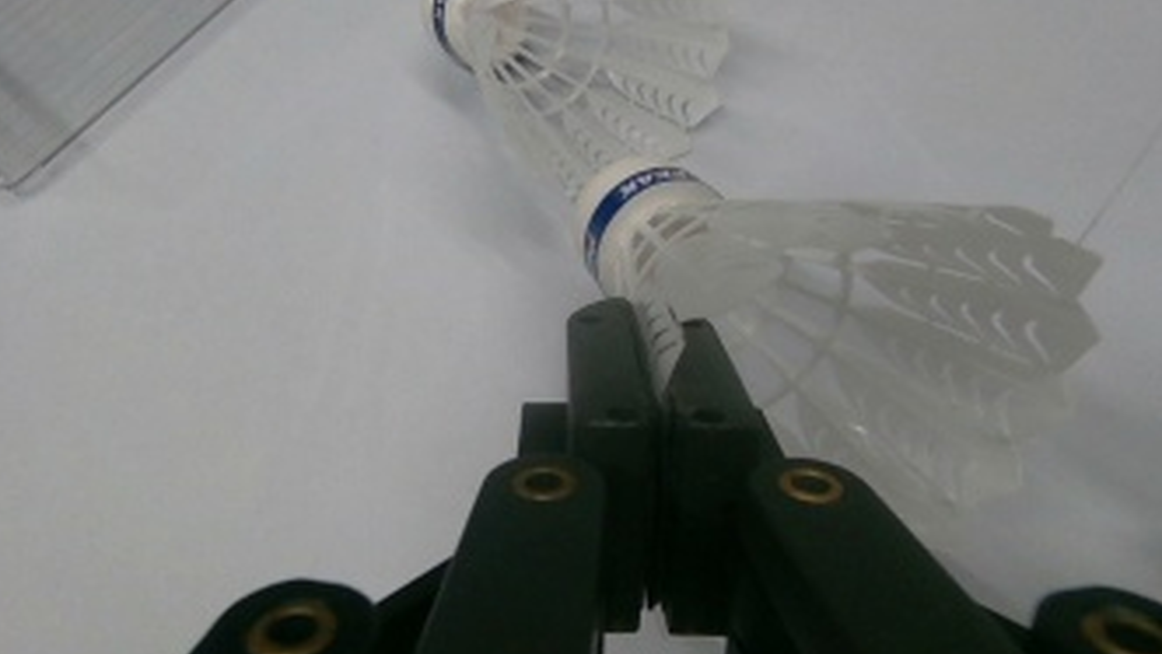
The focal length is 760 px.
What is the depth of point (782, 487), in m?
0.072
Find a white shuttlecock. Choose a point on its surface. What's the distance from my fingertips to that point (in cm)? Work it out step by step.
Where the fingertips would meet: at (632, 390), depth ≈ 11.2 cm
White shuttlecock: at (582, 22), depth ≈ 19.5 cm
Forward = object depth - fingertip depth = 19.5 - 11.2 = 8.3 cm
Right of the fingertips ≈ -0.6 cm
Down from the fingertips ≈ -9.0 cm
Distance = sqrt(forward^2 + right^2 + down^2) = sqrt(8.3^2 + (-0.6)^2 + (-9.0)^2) = 12.3 cm
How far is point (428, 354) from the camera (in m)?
0.172
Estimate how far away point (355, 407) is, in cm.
17.0
